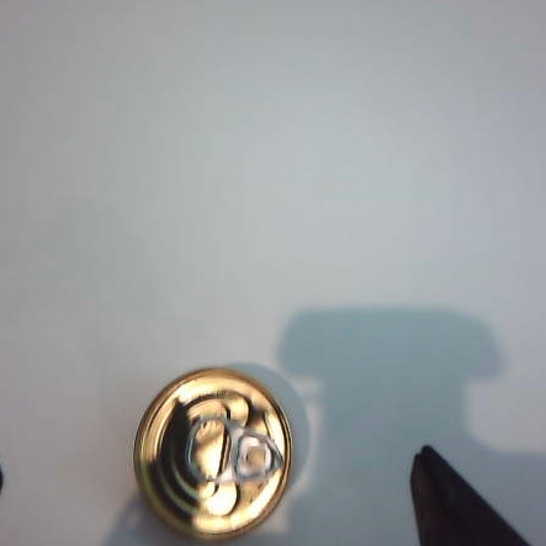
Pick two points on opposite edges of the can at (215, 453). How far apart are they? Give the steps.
Real span ≈ 5.3 cm
Endpoints: (134, 453), (291, 453)
Span in the image = 291 - 134 = 157 px
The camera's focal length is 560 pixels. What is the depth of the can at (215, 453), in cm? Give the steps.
Depth = focal length × real span / span in the image = 560 × 5.3 / 157 = 18.9 cm
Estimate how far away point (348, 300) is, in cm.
23.7
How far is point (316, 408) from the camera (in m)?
0.225
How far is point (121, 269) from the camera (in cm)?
25.3
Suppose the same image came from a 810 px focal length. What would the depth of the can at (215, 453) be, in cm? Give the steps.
Depth = focal length × real span / span in the image = 810 × 5.3 / 157 = 27.3 cm
